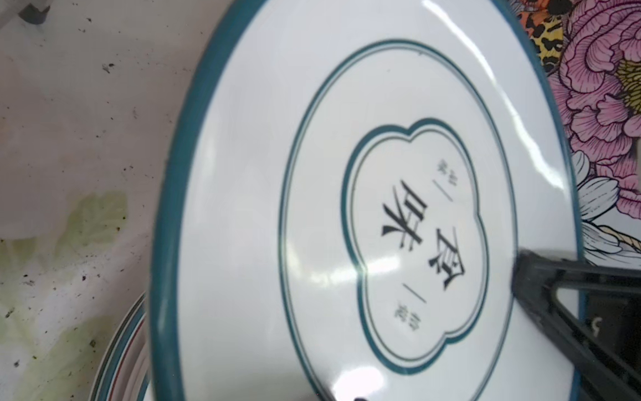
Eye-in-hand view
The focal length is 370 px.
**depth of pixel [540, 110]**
~0.184 m

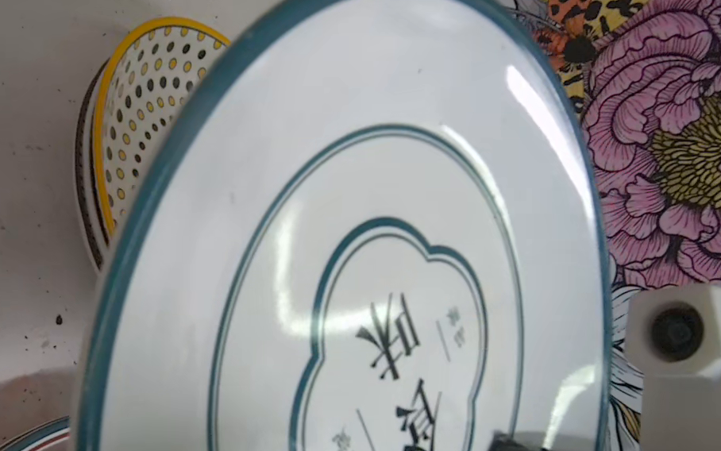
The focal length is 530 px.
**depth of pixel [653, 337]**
~0.222 m

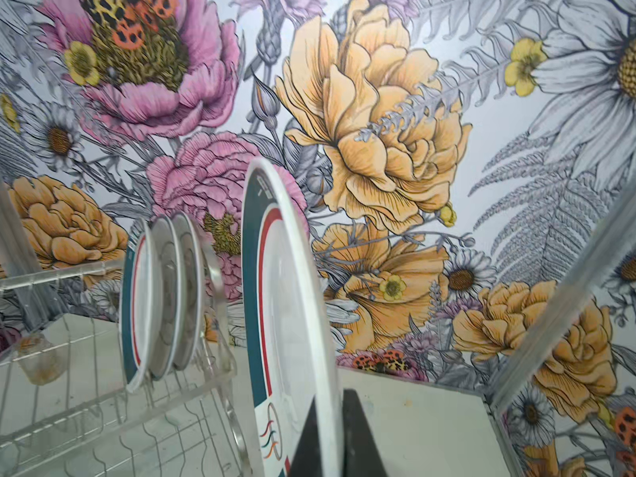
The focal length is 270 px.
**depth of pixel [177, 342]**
~0.280 m

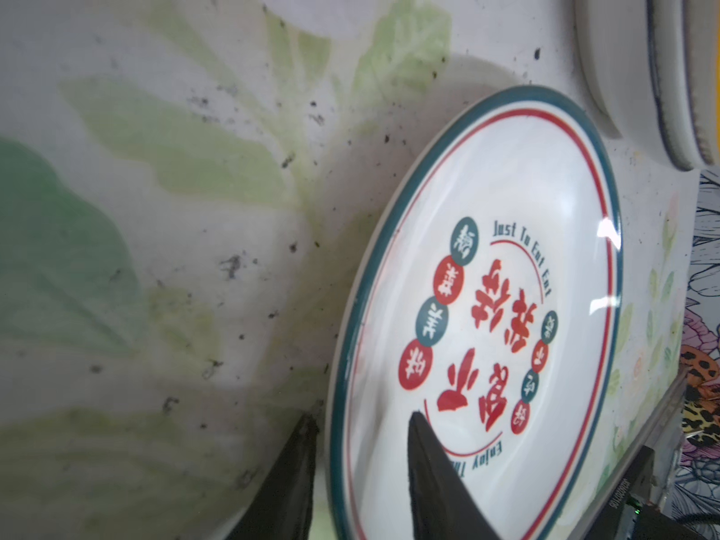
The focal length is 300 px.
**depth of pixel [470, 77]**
~0.121 m

